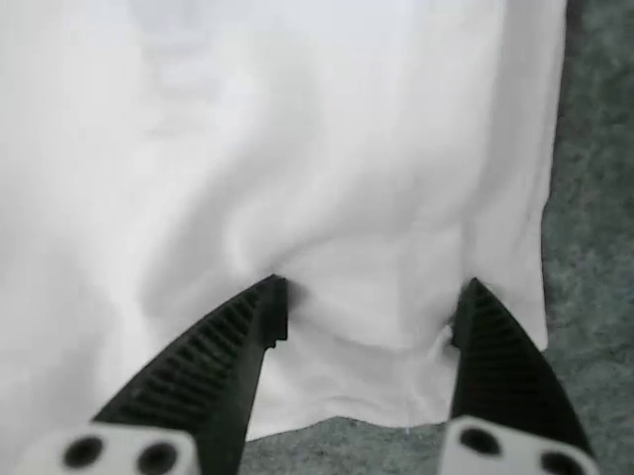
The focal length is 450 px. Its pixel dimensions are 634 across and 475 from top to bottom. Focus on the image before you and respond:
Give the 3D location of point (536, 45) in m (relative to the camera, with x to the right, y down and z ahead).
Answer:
(0.052, -0.046, 0.106)

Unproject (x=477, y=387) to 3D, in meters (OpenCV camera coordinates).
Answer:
(0.032, 0.030, 0.089)

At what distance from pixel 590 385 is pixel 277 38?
0.139 meters

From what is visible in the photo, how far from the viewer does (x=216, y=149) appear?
13.1cm

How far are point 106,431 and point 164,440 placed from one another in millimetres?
10

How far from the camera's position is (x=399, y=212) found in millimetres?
123

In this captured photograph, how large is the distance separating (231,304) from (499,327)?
0.219 ft

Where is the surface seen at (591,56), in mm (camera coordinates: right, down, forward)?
(65, -43, 106)

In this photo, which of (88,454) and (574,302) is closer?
(88,454)

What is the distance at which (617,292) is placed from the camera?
127 mm

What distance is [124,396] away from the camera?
0.088 meters

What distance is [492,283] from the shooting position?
4.98 inches

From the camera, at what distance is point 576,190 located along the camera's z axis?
0.388 ft

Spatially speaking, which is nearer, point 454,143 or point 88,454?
point 88,454

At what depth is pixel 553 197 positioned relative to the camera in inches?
4.72

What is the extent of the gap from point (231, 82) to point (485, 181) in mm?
74

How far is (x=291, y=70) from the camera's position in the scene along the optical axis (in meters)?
0.121

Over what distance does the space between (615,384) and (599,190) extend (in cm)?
6.5

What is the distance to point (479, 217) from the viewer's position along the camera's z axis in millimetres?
124

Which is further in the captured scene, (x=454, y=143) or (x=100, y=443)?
(x=454, y=143)

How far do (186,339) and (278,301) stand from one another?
1.17 inches
